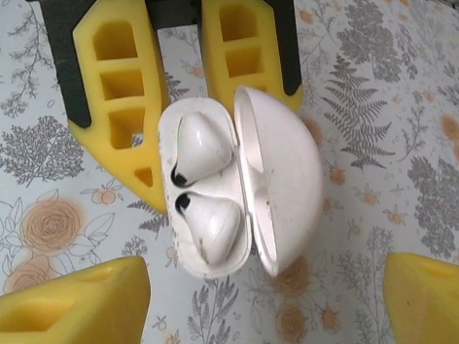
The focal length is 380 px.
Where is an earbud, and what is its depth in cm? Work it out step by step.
Location: (213, 217)
Edges: (201, 195), (230, 250)
Size in the image = √((230 - 201)² + (250 - 195)²) = 62 px
Actual size ≈ 1.5 cm
Distance from the camera = focal length · actual size / size in the image = 380 · 1.5 / 62 = 9.2 cm
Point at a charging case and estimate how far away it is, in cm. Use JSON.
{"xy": [273, 175], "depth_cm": 8.6}
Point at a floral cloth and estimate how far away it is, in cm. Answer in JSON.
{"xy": [407, 112], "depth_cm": 49.8}
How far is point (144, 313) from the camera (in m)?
0.093
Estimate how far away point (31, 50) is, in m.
0.331
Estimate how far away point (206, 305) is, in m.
0.295
